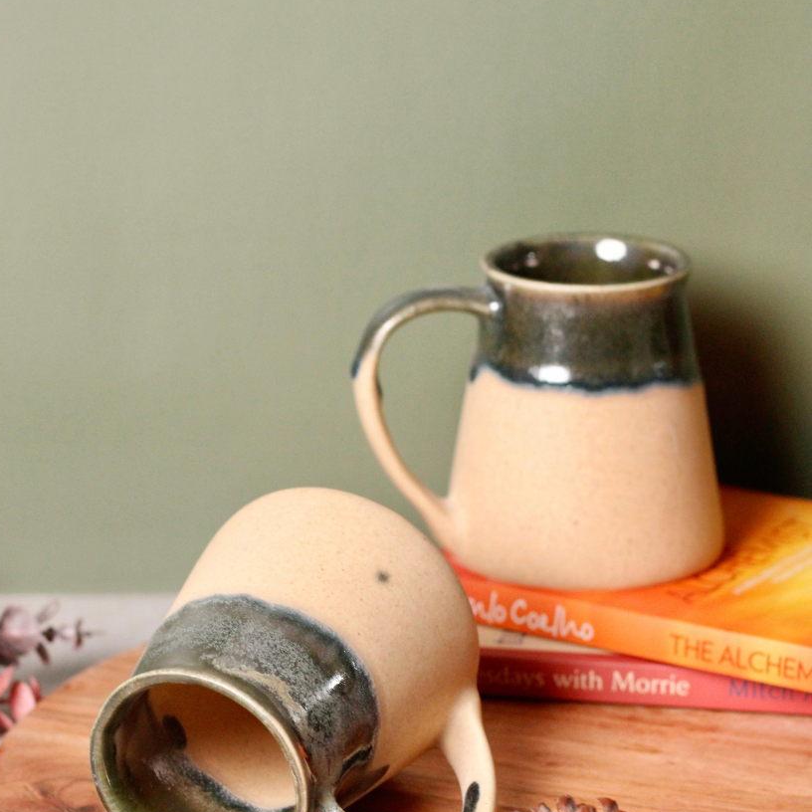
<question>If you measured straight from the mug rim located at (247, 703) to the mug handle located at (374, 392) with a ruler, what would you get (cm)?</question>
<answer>16.8cm.</answer>
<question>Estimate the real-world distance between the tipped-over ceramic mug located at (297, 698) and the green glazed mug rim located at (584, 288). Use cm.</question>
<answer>17.2cm.</answer>
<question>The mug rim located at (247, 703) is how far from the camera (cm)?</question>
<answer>51.7cm.</answer>
